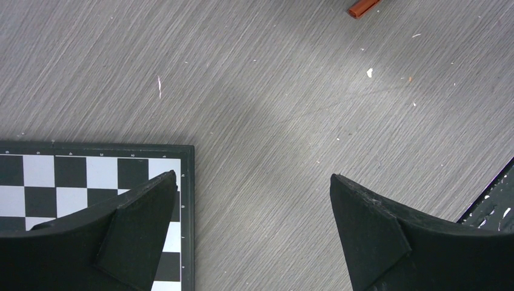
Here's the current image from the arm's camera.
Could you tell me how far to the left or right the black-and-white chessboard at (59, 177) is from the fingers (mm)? For the black-and-white chessboard: 220 mm left.
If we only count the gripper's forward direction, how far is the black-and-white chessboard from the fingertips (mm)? 80 mm along the approach axis.
